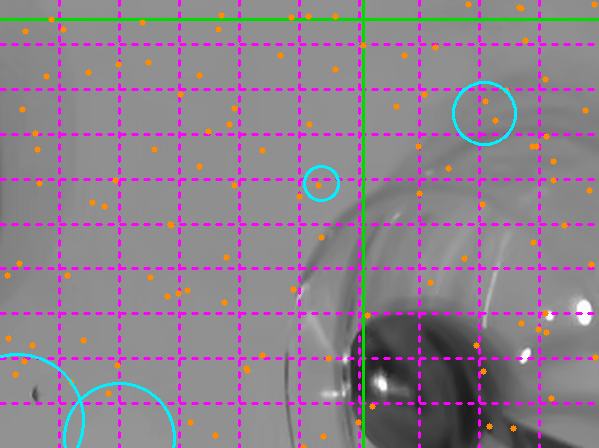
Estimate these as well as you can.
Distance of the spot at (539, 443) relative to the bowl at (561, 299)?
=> 1.0 in
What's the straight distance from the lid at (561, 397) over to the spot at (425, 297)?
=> 1.3 in
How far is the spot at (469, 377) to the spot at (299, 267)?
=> 2.0 in
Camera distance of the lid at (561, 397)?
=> 7.7 in
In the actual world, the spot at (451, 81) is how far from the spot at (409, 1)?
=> 0.7 in
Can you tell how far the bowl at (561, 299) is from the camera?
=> 7.7 in
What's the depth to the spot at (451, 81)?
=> 8.3 in
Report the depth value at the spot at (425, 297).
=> 8.6 in
